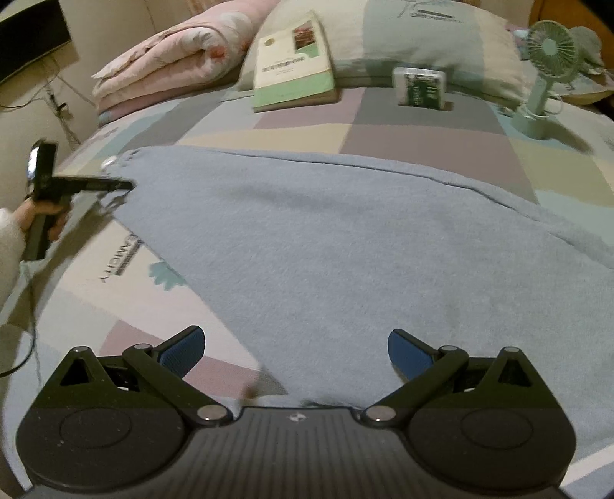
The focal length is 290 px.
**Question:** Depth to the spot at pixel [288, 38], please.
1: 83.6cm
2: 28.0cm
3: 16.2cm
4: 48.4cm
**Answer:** 4

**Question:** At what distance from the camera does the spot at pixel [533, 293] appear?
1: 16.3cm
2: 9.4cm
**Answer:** 1

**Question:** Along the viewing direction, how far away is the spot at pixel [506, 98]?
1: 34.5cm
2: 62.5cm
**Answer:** 1

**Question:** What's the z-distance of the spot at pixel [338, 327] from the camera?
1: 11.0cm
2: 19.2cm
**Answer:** 2

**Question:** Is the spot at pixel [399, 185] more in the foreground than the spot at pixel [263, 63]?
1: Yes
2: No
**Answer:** 1

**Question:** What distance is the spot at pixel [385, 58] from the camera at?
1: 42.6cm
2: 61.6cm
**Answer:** 1

